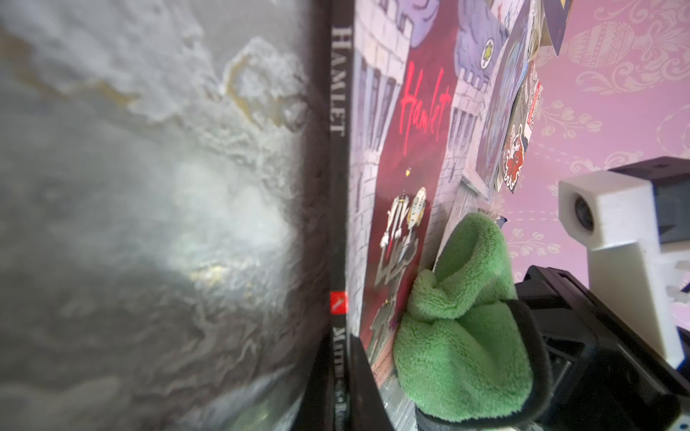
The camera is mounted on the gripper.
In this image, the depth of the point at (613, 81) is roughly 49.9 centimeters.
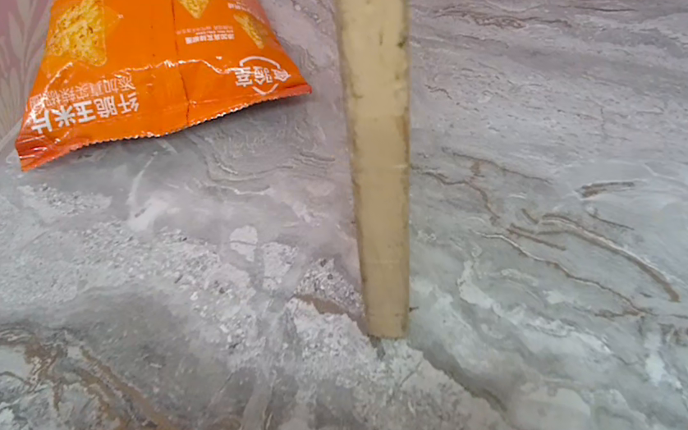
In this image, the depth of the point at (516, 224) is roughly 21.7 centimeters.
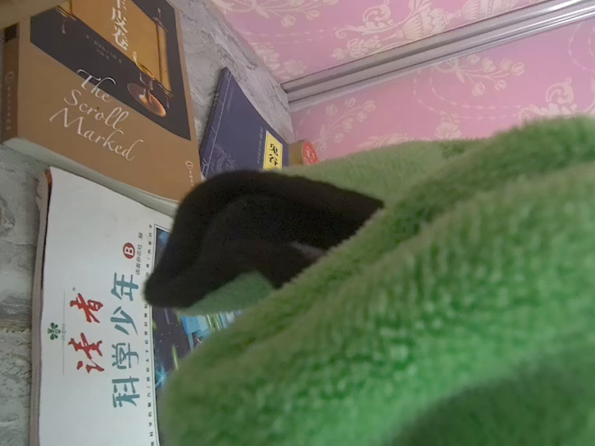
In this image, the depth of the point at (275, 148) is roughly 60.1 centimeters.
